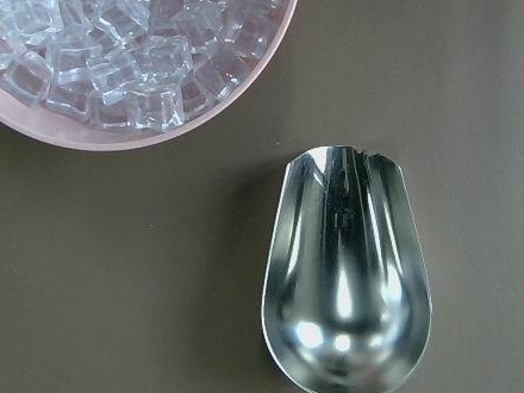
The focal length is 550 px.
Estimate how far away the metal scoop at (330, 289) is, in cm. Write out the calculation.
True span ≈ 9.6 cm
Endpoints: (263, 289), (428, 289)
Span in pixels = 428 − 263 = 165 px
Depth = focal length × true span / span in pixels = 550 × 9.6 / 165 = 32.0 cm
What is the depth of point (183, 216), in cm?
36.4
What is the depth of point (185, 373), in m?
0.363
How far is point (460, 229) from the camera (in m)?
0.353
